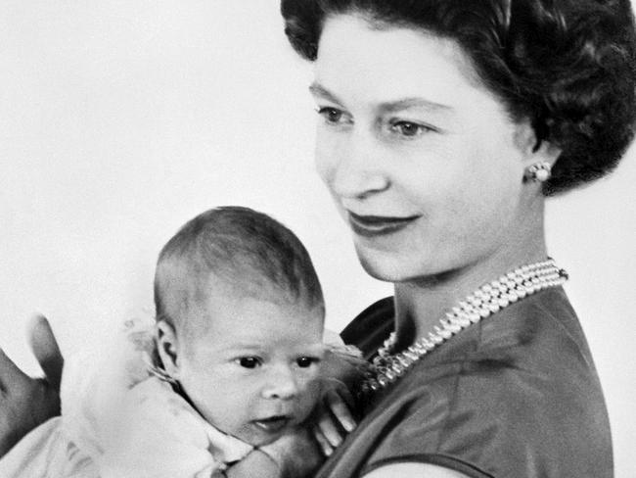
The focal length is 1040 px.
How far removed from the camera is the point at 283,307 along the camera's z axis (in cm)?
94

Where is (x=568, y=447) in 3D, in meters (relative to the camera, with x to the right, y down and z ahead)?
(0.21, 0.18, 0.88)

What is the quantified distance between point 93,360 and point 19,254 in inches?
5.8

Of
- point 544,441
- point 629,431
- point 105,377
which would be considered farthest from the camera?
point 629,431

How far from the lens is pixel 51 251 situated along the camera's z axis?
111 cm

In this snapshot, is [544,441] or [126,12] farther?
[126,12]

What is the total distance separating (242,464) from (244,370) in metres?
0.08

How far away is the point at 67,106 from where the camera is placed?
1.09 m

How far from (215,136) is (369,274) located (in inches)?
8.8

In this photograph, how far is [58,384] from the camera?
3.55 ft

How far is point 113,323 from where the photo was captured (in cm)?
108

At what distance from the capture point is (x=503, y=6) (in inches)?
33.7

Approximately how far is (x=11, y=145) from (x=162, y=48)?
19cm

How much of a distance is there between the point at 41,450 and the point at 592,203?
2.14 feet

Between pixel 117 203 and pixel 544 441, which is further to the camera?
pixel 117 203

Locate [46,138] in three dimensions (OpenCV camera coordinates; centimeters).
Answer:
(-29, -11, 110)

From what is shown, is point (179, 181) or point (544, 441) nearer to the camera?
point (544, 441)

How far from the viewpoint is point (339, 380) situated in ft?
3.34

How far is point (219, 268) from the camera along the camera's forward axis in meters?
0.93

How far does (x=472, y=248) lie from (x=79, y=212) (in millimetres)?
423

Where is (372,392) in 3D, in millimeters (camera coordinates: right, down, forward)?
(53, 150, 1021)

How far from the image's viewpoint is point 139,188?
3.60 feet

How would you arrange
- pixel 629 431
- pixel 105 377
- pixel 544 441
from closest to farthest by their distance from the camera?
pixel 544 441
pixel 105 377
pixel 629 431
